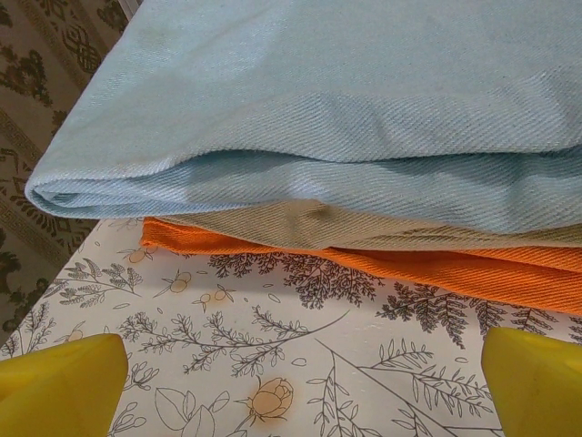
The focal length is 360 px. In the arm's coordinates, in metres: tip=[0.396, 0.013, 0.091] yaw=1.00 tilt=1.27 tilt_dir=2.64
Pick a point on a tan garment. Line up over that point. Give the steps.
Tan garment: at (300, 225)
Where the gripper would land: (339, 431)
Offset right in the picture ~ -0.005 m
Offset up in the picture ~ 0.072 m
Picture right, in the arm's axes = (cos(yaw), sin(yaw)) = (cos(1.00), sin(1.00)) = (0.540, 0.841)
Picture up, in the arm's axes = (-sin(yaw), cos(yaw)) = (-0.841, 0.540)
Move = offset right * picture right + offset up * picture up = -0.005 * (0.540, 0.841) + 0.072 * (-0.841, 0.540) = (-0.063, 0.035) m
Target = tip + move = (0.396, 0.013) + (-0.063, 0.035) = (0.333, 0.048) m
Length of the move = sqrt((-0.063)**2 + 0.035**2) = 0.072 m
Lined up before moving (within 0.02 m)? 0.072 >= 0.02, so no
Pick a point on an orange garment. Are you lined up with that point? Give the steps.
Orange garment: at (455, 271)
Where the gripper would land: (339, 431)
Offset right in the picture ~ 0.063 m
Offset up in the picture ~ 0.059 m
Picture right, in the arm's axes = (cos(yaw), sin(yaw)) = (cos(1.00), sin(1.00)) = (0.540, 0.841)
Picture up, in the arm's axes = (-sin(yaw), cos(yaw)) = (-0.841, 0.540)
Move = offset right * picture right + offset up * picture up = 0.063 * (0.540, 0.841) + 0.059 * (-0.841, 0.540) = (-0.016, 0.085) m
Target = tip + move = (0.396, 0.013) + (-0.016, 0.085) = (0.380, 0.098) m
Length of the move = sqrt((-0.016)**2 + 0.085**2) = 0.086 m
Lined up (within 0.02 m)? 0.086 >= 0.02, so no
